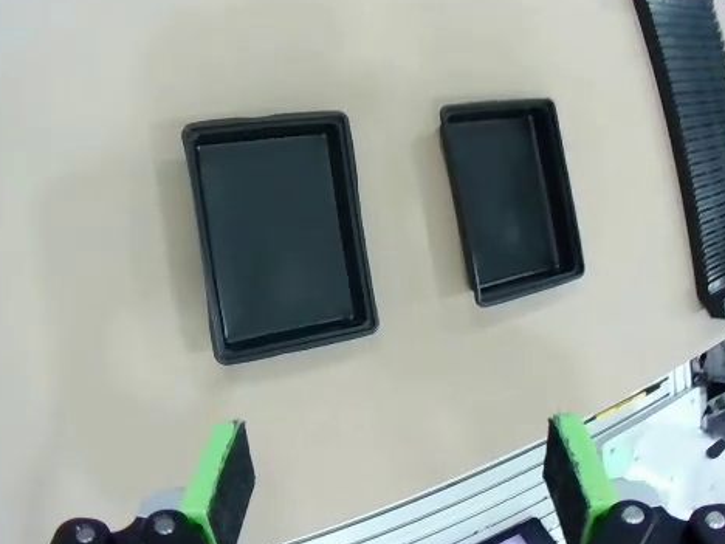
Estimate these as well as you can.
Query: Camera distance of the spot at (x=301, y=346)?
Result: 45.1 centimeters.
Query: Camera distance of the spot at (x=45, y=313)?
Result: 40.4 centimeters.
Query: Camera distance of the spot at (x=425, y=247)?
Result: 52.0 centimeters.
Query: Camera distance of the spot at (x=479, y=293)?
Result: 50.3 centimeters.
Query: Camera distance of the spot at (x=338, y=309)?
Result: 48.9 centimeters.
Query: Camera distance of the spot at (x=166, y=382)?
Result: 44.1 centimeters.
